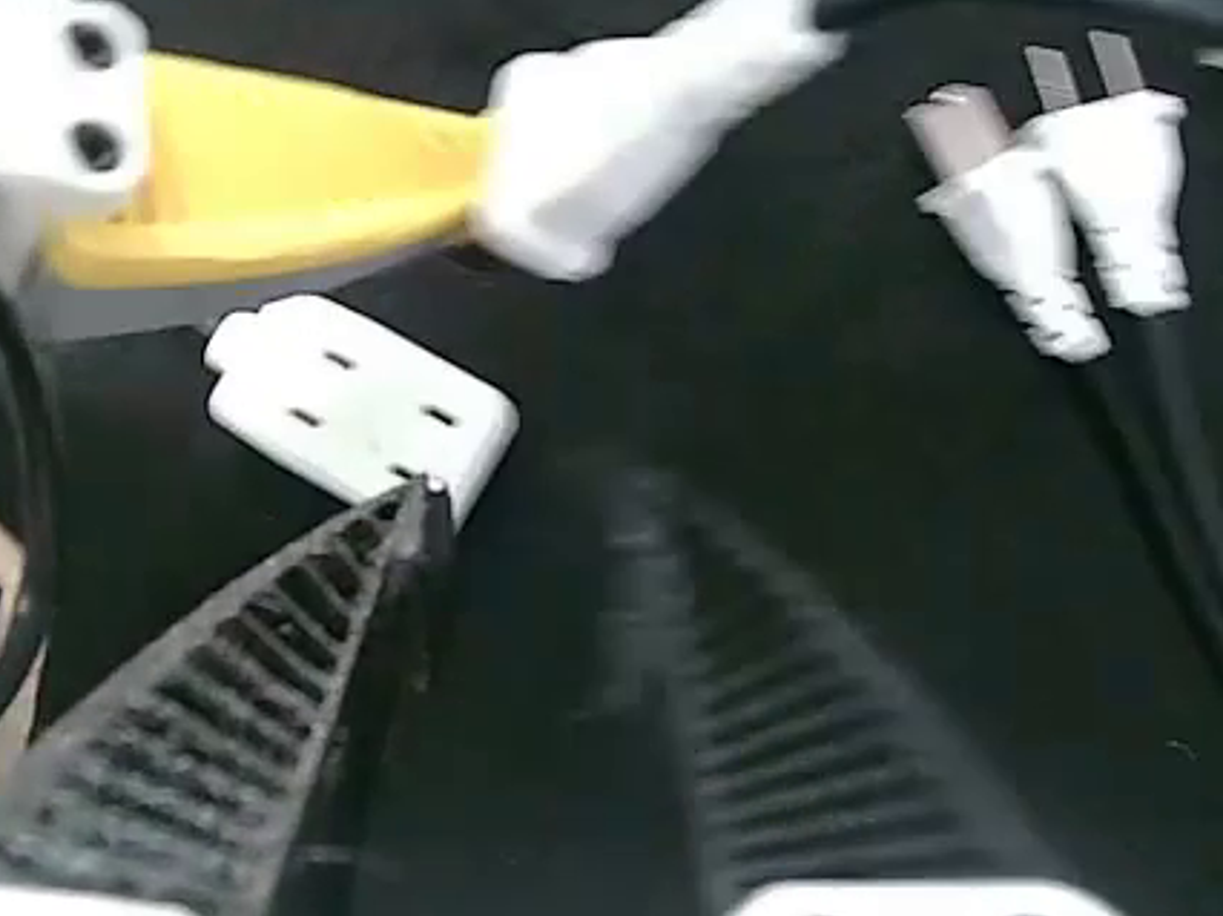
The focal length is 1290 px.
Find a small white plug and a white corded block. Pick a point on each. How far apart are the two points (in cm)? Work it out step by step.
Small white plug: pixel (1115, 147), depth ≈ 23.6 cm
White corded block: pixel (343, 400), depth ≈ 23.8 cm
Gap across the image ≈ 14.8 cm
Depth gap = 23.8 − 23.6 = 0.2 cm
Straight-line distance = √(gap across the image² + depth gap²) = √(14.8² + 0.2²) = 14.8 cm
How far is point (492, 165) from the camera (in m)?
0.14
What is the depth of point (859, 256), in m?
0.24
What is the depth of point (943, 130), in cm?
23.9
